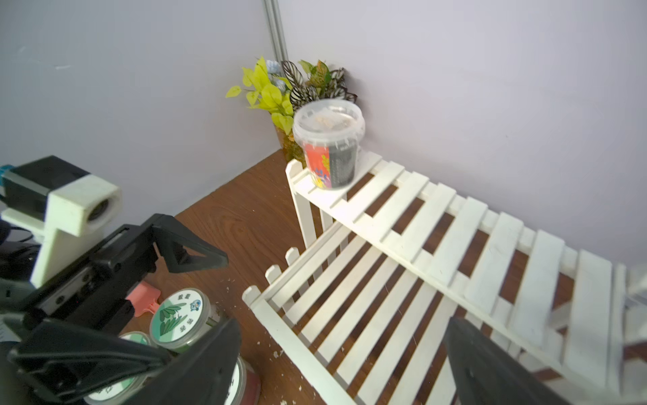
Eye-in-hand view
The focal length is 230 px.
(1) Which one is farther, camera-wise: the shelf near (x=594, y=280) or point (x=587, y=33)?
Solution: point (x=587, y=33)
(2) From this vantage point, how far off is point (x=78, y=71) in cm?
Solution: around 43.5 centimetres
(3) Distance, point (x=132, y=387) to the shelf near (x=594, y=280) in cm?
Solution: around 53.7 centimetres
